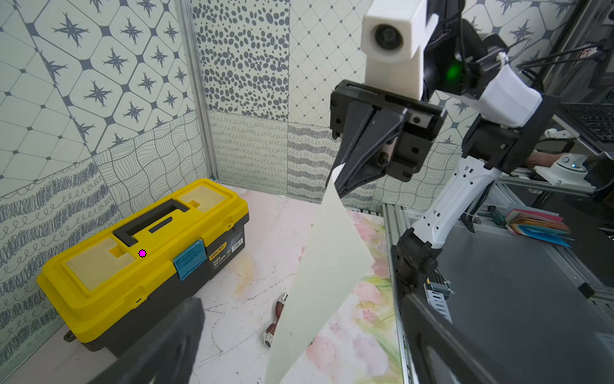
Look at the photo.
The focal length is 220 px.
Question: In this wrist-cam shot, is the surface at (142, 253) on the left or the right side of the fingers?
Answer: Compared with the jaws, the surface at (142, 253) is off to the left.

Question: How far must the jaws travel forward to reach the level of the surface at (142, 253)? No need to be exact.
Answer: The fingertips would come level with the surface at (142, 253) after a forward move of 24cm.

